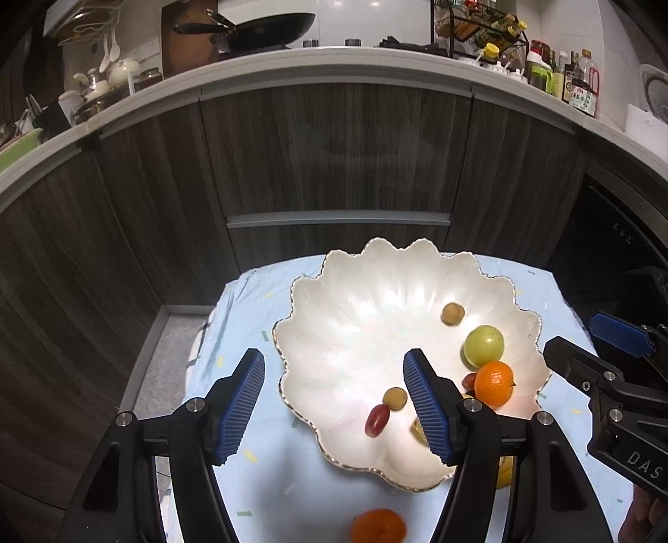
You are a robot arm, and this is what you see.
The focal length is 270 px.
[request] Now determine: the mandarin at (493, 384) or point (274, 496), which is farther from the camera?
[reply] The mandarin at (493, 384) is more distant.
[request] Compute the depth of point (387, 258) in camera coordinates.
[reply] Point (387, 258) sits about 13.1 inches away.
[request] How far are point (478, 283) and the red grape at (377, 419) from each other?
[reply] Around 8.2 inches.
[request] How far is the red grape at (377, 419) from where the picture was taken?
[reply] Approximately 8.3 inches.
